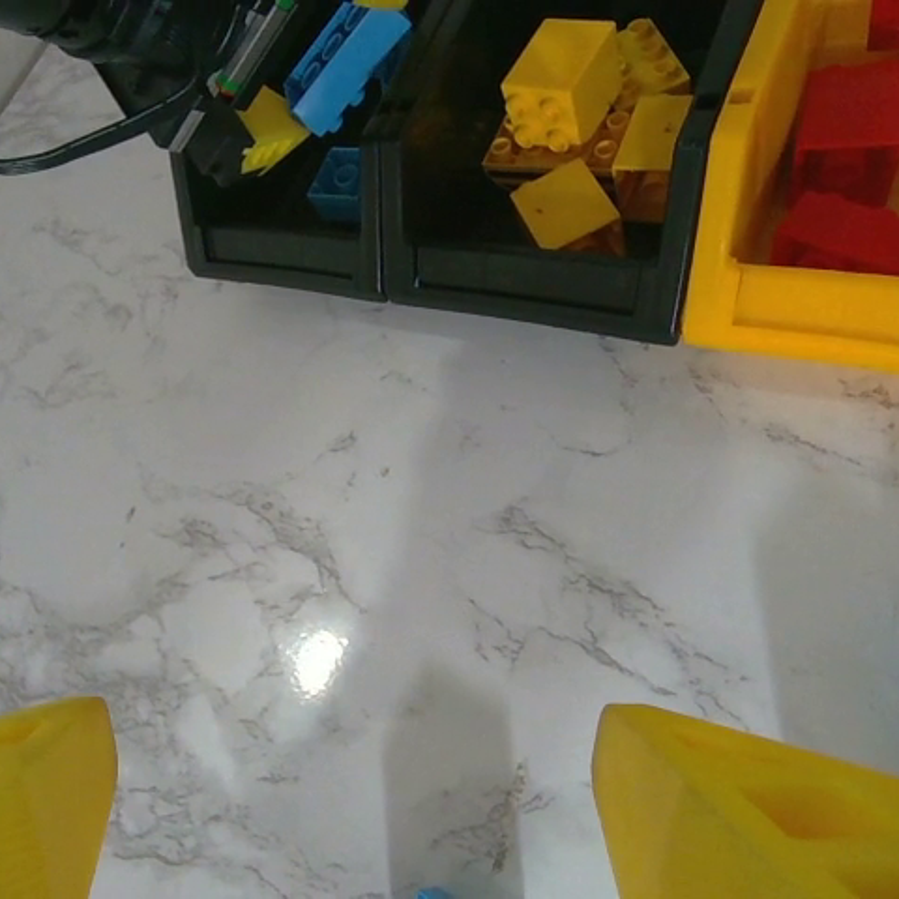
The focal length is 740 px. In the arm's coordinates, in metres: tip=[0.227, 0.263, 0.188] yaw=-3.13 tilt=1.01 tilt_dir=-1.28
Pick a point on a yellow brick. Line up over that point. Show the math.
Yellow brick: pixel (564, 79)
Where the gripper would land: (583, 822)
Gap right in the picture ≈ 0.043 m, ignoring height (the point only appears left of the landing spot because of the viewpoint)
Gap up in the picture ≈ 0.257 m
Picture right, in the arm's axes = (cos(yaw), sin(yaw)) = (cos(-3.13), sin(-3.13)) = (-1.000, -0.012)
Picture up, in the arm's axes = (-sin(yaw), cos(yaw)) = (0.012, -1.000)
Move = gap right * picture right + gap up * picture up = 0.043 * (-1.000, -0.012) + 0.257 * (0.012, -1.000) = (-0.040, -0.258) m
New position = tip + move = (0.227, 0.263) + (-0.040, -0.258) = (0.187, 0.005) m
Length of the move = sqrt((-0.040)^2 + (-0.258)^2) = 0.261 m
Lined up before moving (within 0.02 m)? 0.261 >= 0.02, so no
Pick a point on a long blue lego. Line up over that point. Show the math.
Long blue lego: pixel (323, 98)
Where the gripper would land: (583, 822)
Gap right in the picture ≈ -0.044 m
Gap up in the picture ≈ 0.247 m
Picture right, in the arm's axes = (cos(yaw), sin(yaw)) = (cos(-3.13), sin(-3.13)) = (-1.000, -0.012)
Picture up, in the arm's axes = (-sin(yaw), cos(yaw)) = (0.012, -1.000)
Move = gap right * picture right + gap up * picture up = -0.044 * (-1.000, -0.012) + 0.247 * (0.012, -1.000) = (0.047, -0.246) m
New position = tip + move = (0.227, 0.263) + (0.047, -0.246) = (0.274, 0.017) m
Length of the move = sqrt(0.047^2 + (-0.246)^2) = 0.250 m
Lined up before moving (within 0.02 m)? 0.250 >= 0.02, so no
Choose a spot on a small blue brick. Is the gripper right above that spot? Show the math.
Small blue brick: pixel (336, 186)
Where the gripper would land: (583, 822)
Gap right in the picture ≈ -0.074 m
Gap up in the picture ≈ 0.289 m
Picture right, in the arm's axes = (cos(yaw), sin(yaw)) = (cos(-3.13), sin(-3.13)) = (-1.000, -0.012)
Picture up, in the arm's axes = (-sin(yaw), cos(yaw)) = (0.012, -1.000)
Move = gap right * picture right + gap up * picture up = -0.074 * (-1.000, -0.012) + 0.289 * (0.012, -1.000) = (0.077, -0.288) m
New position = tip + move = (0.227, 0.263) + (0.077, -0.288) = (0.304, -0.025) m
Length of the move = sqrt(0.077^2 + (-0.288)^2) = 0.298 m
Lined up (within 0.02 m)? 0.298 >= 0.02, so no
